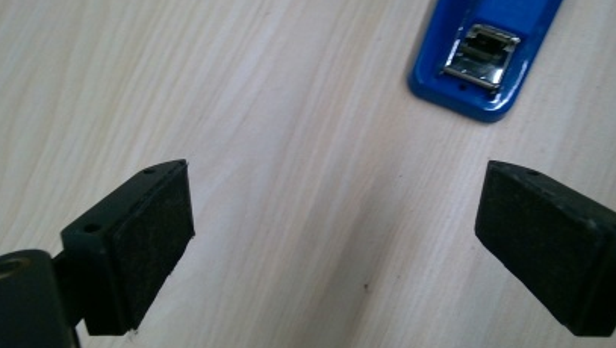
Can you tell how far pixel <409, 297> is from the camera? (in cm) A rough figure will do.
That's 15 centimeters.

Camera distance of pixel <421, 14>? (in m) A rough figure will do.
Maybe 0.17 meters.

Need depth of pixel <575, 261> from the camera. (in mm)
Estimated at 66 millimeters.

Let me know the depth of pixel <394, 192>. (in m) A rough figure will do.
Close to 0.16 meters.

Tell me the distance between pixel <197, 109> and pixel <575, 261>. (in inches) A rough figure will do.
Just about 6 inches.

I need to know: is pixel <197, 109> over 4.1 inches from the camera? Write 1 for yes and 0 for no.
1

